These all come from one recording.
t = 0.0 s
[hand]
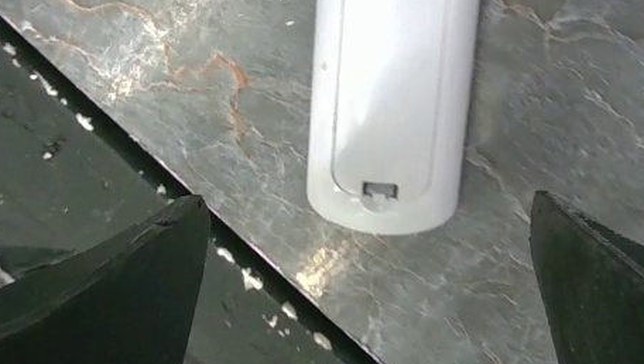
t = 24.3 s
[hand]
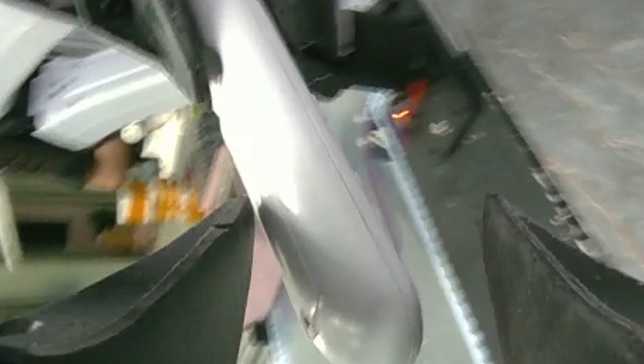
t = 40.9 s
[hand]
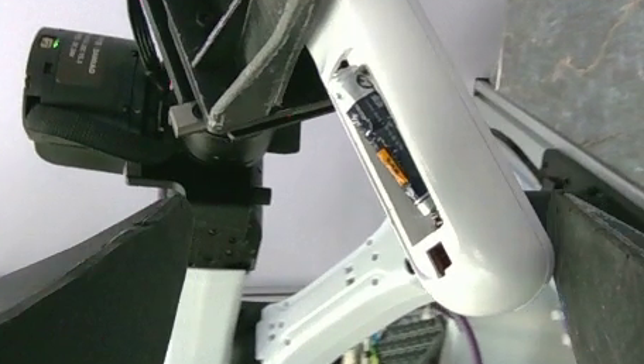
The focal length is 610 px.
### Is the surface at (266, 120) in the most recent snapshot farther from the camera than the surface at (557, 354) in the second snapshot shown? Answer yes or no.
yes

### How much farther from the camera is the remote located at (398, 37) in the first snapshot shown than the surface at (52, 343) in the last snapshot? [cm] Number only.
6.9

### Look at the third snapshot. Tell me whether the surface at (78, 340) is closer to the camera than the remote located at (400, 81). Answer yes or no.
yes

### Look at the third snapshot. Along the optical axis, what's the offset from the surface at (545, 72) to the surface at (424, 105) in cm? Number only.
-39.9

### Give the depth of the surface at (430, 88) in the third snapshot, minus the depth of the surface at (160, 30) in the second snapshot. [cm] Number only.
-3.7

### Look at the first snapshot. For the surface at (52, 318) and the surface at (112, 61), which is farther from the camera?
surface at (112, 61)

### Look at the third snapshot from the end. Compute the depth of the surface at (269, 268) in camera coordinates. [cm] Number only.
20.9

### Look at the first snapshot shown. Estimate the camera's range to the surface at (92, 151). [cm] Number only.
20.4

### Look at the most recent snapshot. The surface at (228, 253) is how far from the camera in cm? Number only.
37.3

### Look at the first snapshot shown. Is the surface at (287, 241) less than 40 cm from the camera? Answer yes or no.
yes

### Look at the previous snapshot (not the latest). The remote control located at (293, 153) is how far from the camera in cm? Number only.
14.0

